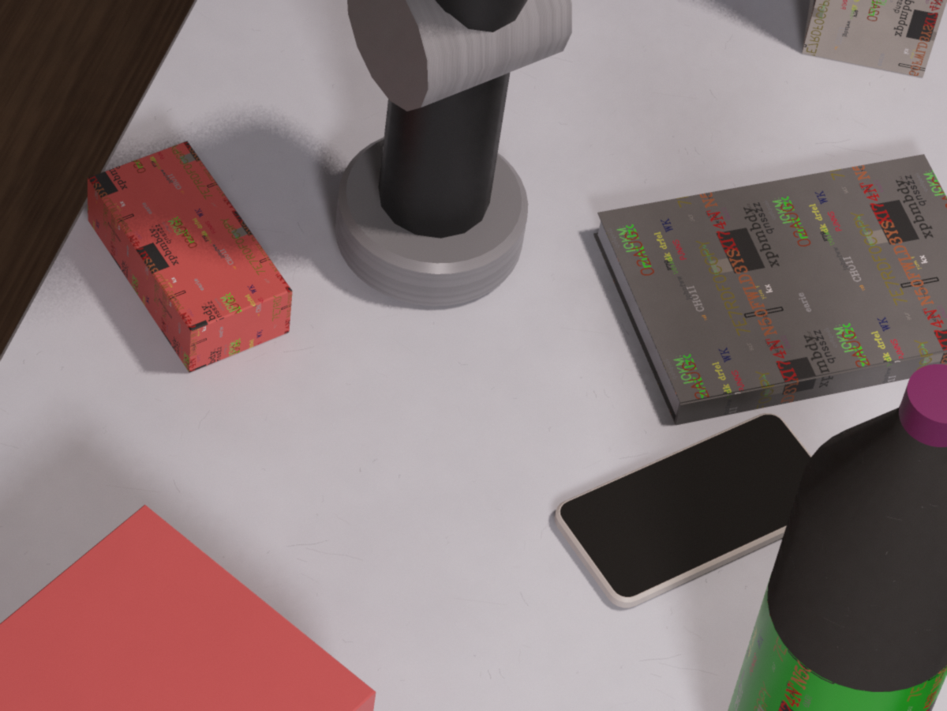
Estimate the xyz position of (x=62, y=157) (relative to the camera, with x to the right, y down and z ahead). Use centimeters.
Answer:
(-39.2, -18.9, 285.0)

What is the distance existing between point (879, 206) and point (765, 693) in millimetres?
401

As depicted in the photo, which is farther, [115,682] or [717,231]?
[717,231]

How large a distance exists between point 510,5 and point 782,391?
27.0 centimetres

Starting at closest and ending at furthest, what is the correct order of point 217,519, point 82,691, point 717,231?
point 82,691 < point 217,519 < point 717,231

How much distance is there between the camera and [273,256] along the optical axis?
1.611 m

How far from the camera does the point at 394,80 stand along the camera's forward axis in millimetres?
1487

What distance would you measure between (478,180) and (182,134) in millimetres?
193

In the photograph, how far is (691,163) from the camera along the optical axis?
1.682m

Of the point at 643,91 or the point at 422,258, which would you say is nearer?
the point at 422,258

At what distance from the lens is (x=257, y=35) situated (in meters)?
1.711

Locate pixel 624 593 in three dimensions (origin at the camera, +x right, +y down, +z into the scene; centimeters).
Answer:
(7.5, 11.9, 148.9)

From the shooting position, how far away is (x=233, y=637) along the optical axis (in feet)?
4.447

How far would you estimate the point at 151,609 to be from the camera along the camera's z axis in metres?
1.360

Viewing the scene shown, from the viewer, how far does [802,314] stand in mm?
1598

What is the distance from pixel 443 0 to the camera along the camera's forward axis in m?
1.440

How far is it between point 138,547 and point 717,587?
1.006 ft
